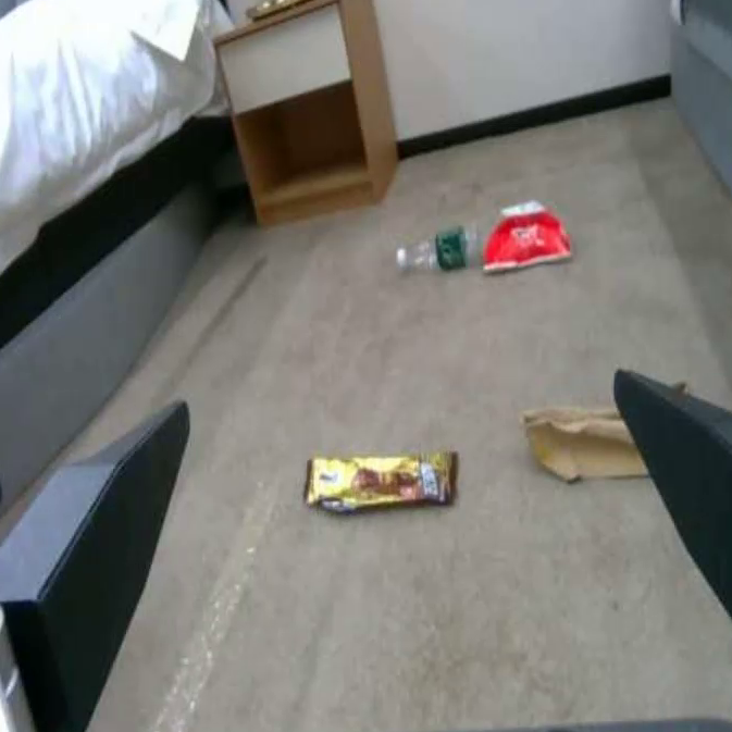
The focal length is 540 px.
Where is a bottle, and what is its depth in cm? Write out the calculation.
Position in the image: (457, 247)
Opposite edges: (396, 258), (482, 244)
Span in the image = sqrt((482 - 396)**2 + (258 - 244)**2) = 87 px
Physical span ~ 18.2 cm
Depth = focal length * physical span / span in the image = 540 * 18.2 / 87 = 113.0 cm
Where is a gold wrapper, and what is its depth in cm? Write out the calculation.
Position in the image: (370, 481)
Opposite edges: (305, 486), (455, 479)
Span in the image = sqrt((455 - 305)**2 + (486 - 479)**2) = 150 px
Physical span ~ 20.2 cm
Depth = focal length * physical span / span in the image = 540 * 20.2 / 150 = 72.7 cm
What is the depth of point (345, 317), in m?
1.102
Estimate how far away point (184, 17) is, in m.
1.244
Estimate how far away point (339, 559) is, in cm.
64.8
